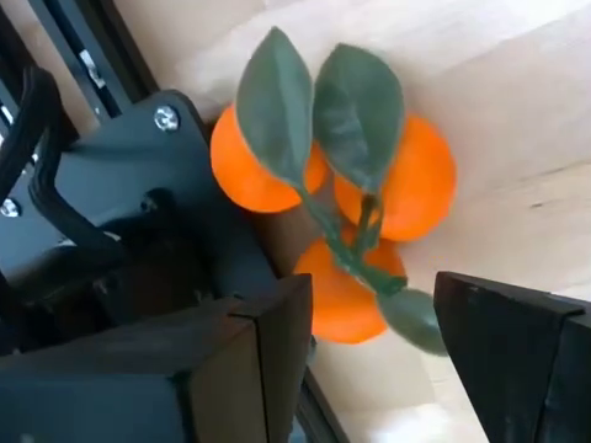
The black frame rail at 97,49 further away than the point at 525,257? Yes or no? Yes
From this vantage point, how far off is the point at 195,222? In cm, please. Around 16.4 cm
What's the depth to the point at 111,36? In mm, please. Around 172 mm
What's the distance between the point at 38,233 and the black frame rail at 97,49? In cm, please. Around 8.4 cm
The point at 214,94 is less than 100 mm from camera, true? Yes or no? No
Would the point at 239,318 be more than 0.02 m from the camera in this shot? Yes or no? Yes
